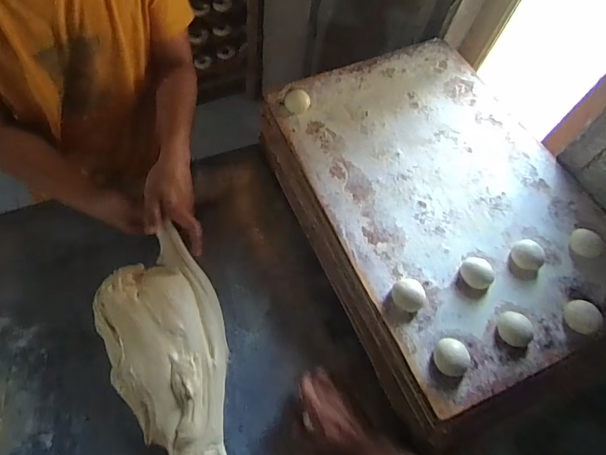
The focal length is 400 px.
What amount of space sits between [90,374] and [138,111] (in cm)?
47.2

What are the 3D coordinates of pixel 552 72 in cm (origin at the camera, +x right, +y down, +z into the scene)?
(50.2, -31.6, 83.7)

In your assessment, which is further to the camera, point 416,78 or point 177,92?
point 416,78

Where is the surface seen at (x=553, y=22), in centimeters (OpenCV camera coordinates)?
(50.3, -41.5, 82.5)

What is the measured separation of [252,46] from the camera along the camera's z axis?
5.713ft

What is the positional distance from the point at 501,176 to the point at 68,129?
0.766 m

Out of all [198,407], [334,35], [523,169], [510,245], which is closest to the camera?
[198,407]

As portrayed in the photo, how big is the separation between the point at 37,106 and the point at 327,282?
0.572 m

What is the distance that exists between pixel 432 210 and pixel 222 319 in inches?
15.21

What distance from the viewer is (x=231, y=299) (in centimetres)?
69.3

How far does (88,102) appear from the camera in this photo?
0.671 meters

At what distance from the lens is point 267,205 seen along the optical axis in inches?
31.09

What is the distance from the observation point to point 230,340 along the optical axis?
2.191 feet

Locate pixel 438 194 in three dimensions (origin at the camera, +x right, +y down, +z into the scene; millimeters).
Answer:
(223, -56, 688)

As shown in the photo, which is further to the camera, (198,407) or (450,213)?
(450,213)

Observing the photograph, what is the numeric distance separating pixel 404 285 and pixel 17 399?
0.596 metres

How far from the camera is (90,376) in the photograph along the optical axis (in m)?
0.620

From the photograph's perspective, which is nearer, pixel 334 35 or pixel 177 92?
pixel 177 92

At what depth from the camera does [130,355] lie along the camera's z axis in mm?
601

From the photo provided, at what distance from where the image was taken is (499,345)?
59.9 centimetres

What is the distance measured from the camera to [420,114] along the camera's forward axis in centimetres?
76.1

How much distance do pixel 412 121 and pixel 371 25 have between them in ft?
1.494

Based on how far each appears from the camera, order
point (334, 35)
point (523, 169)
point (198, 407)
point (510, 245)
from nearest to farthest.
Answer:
point (198, 407), point (510, 245), point (523, 169), point (334, 35)
